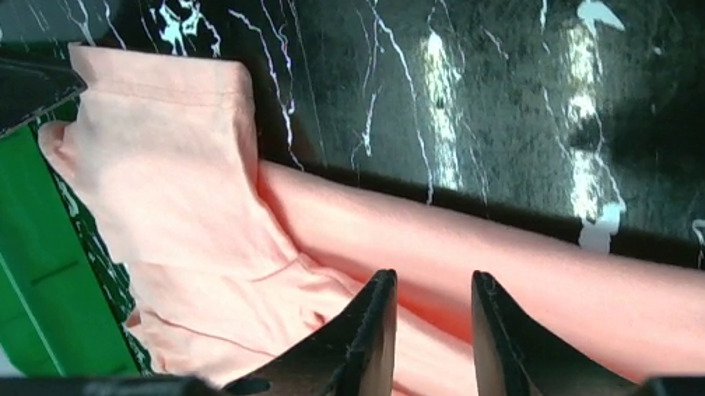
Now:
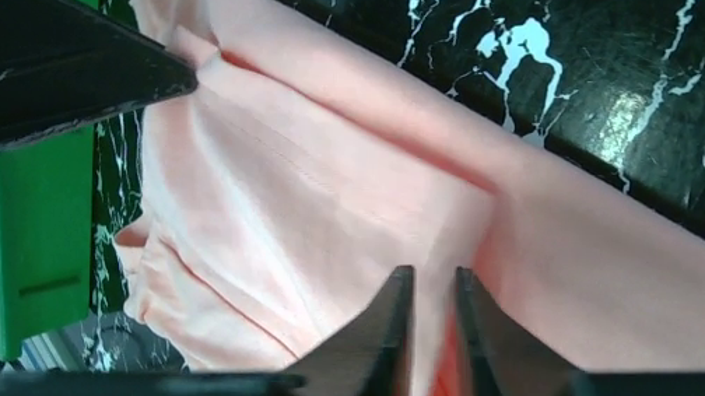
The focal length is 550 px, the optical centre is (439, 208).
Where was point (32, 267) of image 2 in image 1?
[89, 369]
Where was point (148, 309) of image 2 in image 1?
[164, 361]
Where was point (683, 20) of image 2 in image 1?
[274, 75]
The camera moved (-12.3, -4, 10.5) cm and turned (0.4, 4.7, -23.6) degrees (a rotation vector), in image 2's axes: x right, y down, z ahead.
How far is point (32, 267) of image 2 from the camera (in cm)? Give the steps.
Same point in image 1: (89, 369)
Lens distortion: small
Without the rotation = (89, 369) rotated by (-0.4, -4.7, 23.6) degrees = (-17, 210)
Parallax in y = 210 - 267 = -57 px
Pixels from centre = 210 - 208 = 2 px
Depth = (focal length * move down - pixels from centre * move ahead) / parallax = (550 * (-4) - 2 * 10.5) / (-57) = (-2200 - 21) / (-57) = -2221 / (-57) = 39.0 cm
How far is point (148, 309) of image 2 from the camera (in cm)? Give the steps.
Same point in image 1: (164, 361)
Lens distortion: small
Without the rotation = (164, 361) rotated by (-0.4, -4.7, 23.6) degrees = (64, 234)
Parallax in x = 64 - 148 = -84 px
Pixels from centre = 64 - 439 = -375 px
Depth = (focal length * move right - pixels from centre * move ahead) / parallax = (550 * (-12.3) - (-375) * 10.5) / (-84) = (-6765 - (-3937.5)) / (-84) = -2827.5 / (-84) = 33.7 cm
